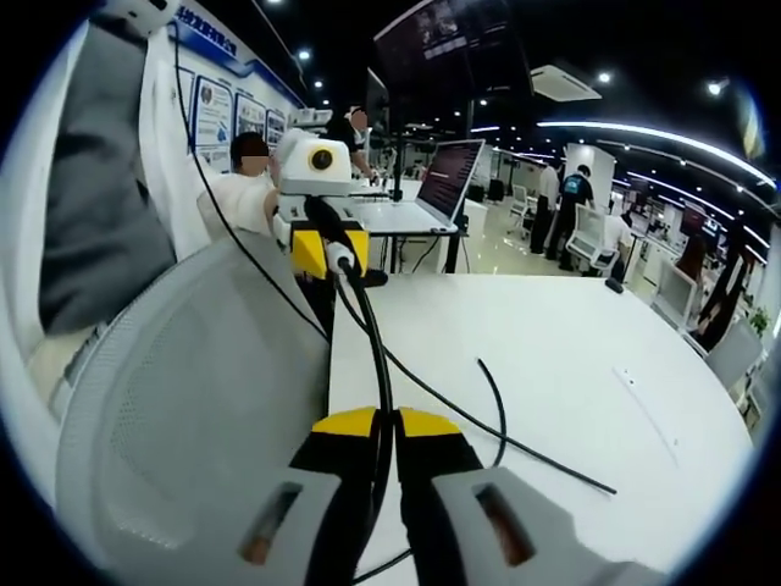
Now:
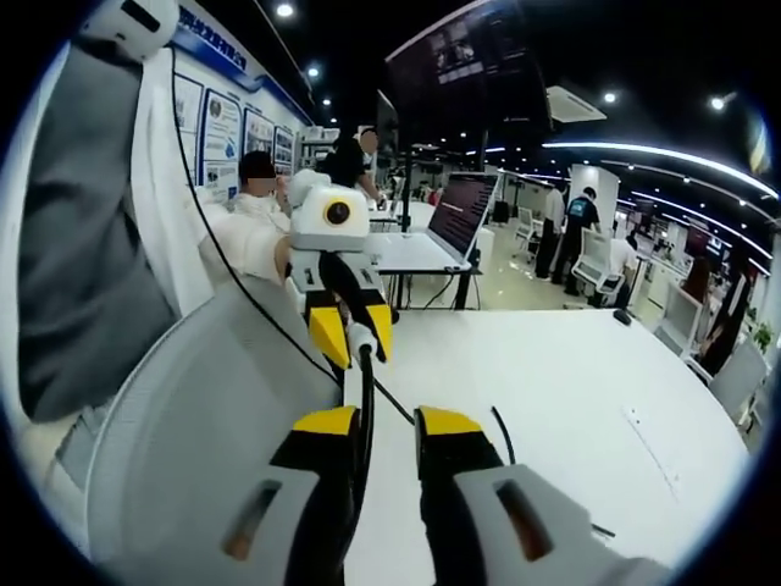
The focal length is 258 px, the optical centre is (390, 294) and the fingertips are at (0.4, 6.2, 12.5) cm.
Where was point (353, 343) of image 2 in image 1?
[331, 256]
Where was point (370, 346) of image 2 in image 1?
[347, 258]
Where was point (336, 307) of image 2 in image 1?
[317, 230]
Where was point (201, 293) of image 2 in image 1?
[200, 241]
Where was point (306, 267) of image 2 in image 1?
[292, 206]
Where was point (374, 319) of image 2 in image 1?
[352, 239]
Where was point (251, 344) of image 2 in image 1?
[244, 291]
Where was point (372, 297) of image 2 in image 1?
[352, 225]
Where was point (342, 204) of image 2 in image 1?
[325, 152]
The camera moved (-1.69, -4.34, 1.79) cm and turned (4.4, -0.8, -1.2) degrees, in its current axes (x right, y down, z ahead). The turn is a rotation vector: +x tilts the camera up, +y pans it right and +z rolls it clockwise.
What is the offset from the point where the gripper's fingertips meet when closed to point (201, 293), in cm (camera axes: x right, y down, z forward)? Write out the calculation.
Same point in image 1: (200, 241)
Lens distortion: too large to triangulate
Estimated depth ≈ 22.6 cm
Right of the camera ≈ -20.6 cm
Down from the camera ≈ -0.1 cm
From the fingertips = (right, down, depth) − fingertips = (-20.6, -0.1, 22.6) − (0.4, 6.2, 12.5) = (-21.0, -6.3, 10.1) cm
Between the fingers? no
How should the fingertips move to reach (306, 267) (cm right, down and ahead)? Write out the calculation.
Same point in image 1: (292, 206)
Lens distortion: too large to triangulate
Estimated depth ≈ 21.5 cm
Right of the camera ≈ -7.3 cm
Down from the camera ≈ -2.3 cm
From the fingertips = (right, down, depth) − fingertips = (-7.3, -2.3, 21.5) − (0.4, 6.2, 12.5) = (-7.7, -8.5, 9.0) cm
Between the fingers? no
